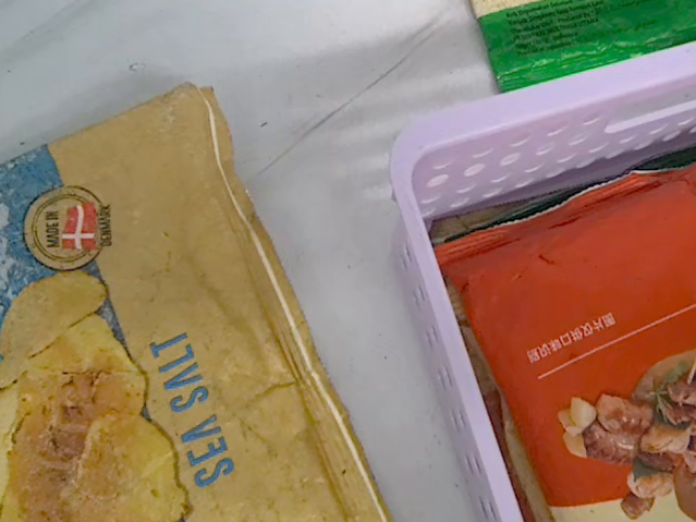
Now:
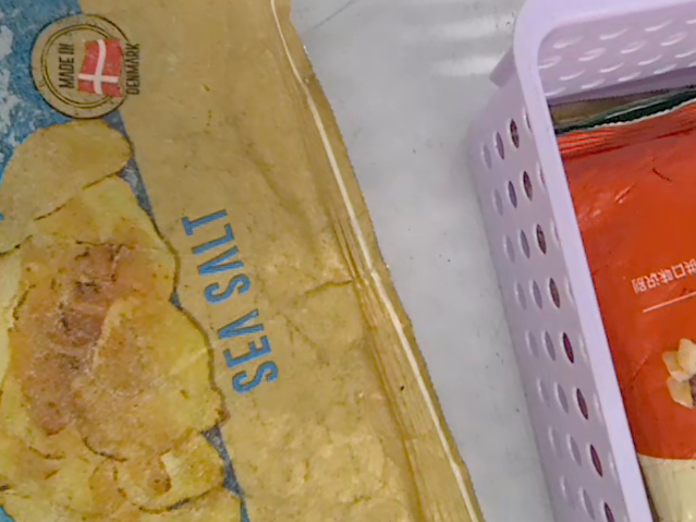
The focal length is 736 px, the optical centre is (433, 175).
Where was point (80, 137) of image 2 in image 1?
[64, 286]
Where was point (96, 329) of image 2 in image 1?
[80, 445]
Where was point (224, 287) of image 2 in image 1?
[187, 398]
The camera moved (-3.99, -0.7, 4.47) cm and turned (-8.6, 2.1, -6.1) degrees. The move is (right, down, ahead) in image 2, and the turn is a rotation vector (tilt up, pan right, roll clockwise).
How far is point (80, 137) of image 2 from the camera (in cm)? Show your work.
In image 1: (64, 286)
Lens distortion: small, but non-square pixels can throw off triangulation
Estimated depth ≈ 21.3 cm
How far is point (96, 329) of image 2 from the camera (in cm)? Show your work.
In image 1: (80, 445)
Lens distortion: small, but non-square pixels can throw off triangulation
Estimated depth ≈ 20.4 cm
